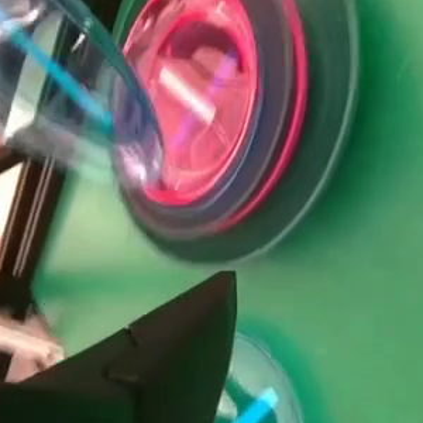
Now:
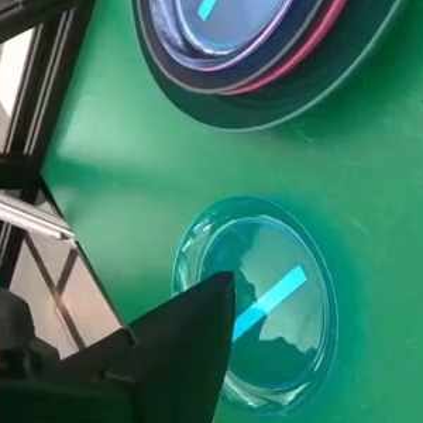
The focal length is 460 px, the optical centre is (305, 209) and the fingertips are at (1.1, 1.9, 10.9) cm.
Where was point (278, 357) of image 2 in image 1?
out of view
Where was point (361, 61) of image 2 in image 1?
[318, 193]
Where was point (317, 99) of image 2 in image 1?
[282, 235]
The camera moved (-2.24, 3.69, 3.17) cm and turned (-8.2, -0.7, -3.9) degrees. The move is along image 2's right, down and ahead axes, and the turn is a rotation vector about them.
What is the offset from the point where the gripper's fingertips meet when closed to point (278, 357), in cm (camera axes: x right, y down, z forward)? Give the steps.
In image 1: out of view, so can't triangulate
Depth by eye ≈ 32.0 cm
Right of the camera = (x − centre x) × depth ÷ focal length = (278 − 305) × 32.0 ÷ 460 = -1.9 cm
Down from the camera = (y − centre y) × depth ÷ focal length = (357 − 209) × 32.0 ÷ 460 = 10.3 cm
Offset = (right, down, depth) − fingertips = (-1.9, 10.3, 32.0) − (1.1, 1.9, 10.9) = (-3.0, 8.4, 21.1) cm
Between the fingers? no
